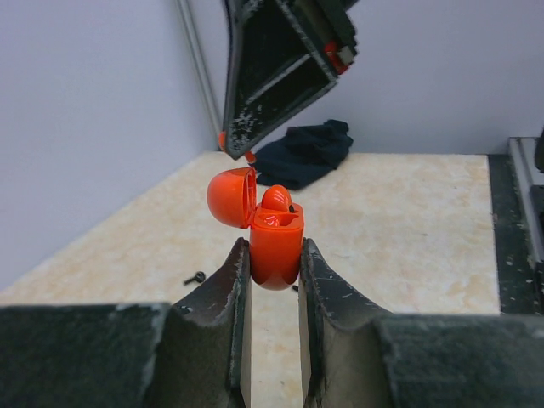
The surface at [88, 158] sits 0.66 m from the camera.
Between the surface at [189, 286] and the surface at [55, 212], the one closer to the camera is the surface at [189, 286].
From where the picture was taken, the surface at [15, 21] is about 0.53 m away.
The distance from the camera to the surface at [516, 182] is 0.56 m.
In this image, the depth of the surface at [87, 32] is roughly 0.63 m.
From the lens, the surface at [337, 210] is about 0.57 m away.
